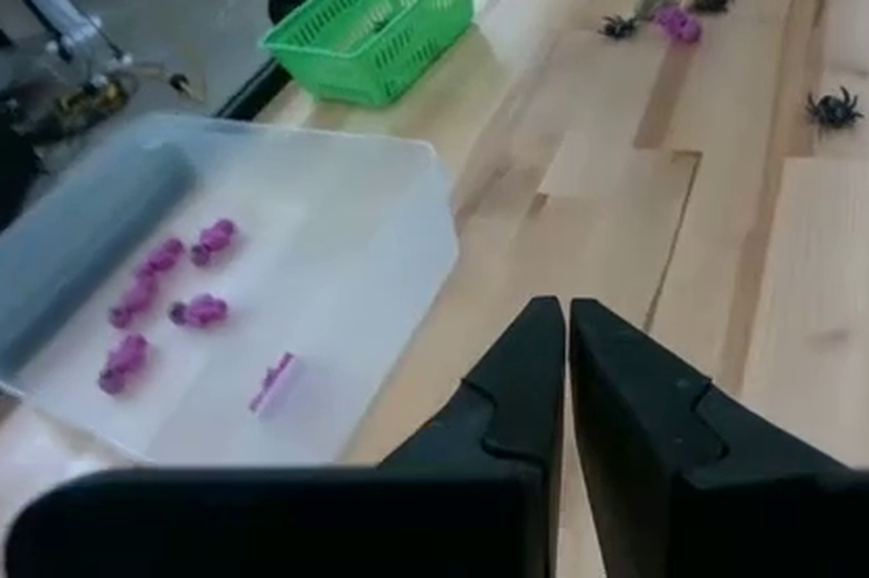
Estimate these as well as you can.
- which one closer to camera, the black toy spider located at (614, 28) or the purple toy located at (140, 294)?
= purple toy
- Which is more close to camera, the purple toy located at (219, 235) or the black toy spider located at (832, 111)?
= black toy spider
